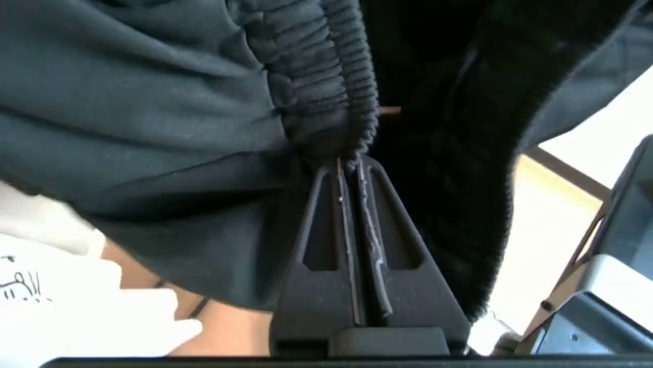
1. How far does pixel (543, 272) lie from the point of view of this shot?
53.6 inches.
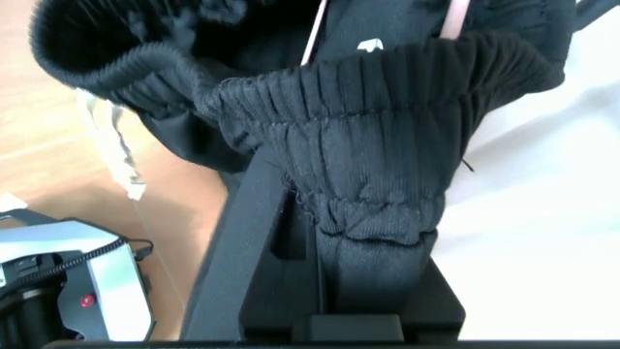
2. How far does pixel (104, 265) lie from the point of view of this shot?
32.0 inches.
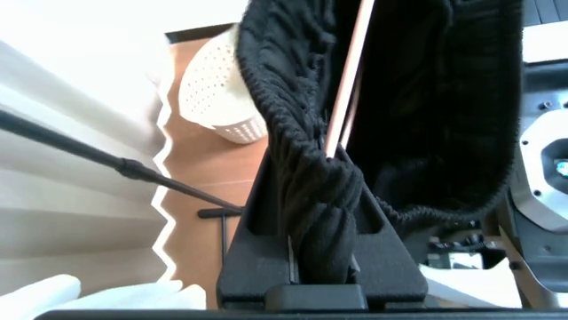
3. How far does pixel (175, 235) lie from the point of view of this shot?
54.5 inches.
